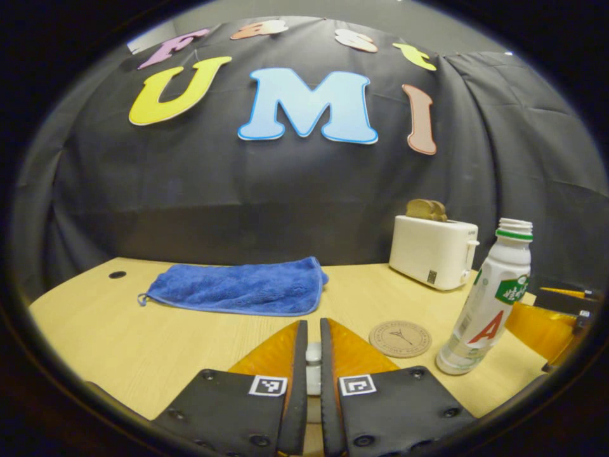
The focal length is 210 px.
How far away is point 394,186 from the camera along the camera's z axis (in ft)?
1.78

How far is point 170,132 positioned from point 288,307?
70.9 cm

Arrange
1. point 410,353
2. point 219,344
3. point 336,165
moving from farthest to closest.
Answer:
point 336,165 > point 219,344 > point 410,353

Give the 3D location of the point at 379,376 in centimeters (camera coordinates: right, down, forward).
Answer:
(3.1, 7.2, 6.1)

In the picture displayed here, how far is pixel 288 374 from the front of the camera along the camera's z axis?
0.07m

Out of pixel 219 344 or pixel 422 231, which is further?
pixel 422 231

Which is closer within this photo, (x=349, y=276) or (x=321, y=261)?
(x=349, y=276)

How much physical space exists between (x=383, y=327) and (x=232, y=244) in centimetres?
46.1

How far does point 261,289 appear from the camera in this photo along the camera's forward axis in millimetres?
384

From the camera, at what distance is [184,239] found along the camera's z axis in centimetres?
56.9

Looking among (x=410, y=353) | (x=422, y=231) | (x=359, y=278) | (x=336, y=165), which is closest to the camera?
(x=410, y=353)

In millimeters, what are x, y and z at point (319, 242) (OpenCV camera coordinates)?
(41, 43, 567)

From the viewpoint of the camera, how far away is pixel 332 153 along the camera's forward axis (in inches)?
21.34

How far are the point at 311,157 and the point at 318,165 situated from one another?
0.03 meters

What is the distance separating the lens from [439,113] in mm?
499

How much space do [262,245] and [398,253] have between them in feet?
1.23

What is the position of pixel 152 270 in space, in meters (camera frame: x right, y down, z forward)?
(-0.468, 0.140, 0.490)

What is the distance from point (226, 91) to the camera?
19.66 inches

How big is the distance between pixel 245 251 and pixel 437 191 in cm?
61.9

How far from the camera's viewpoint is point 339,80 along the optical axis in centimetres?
50.9

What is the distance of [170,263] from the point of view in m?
0.57

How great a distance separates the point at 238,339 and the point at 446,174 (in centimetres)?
73.4
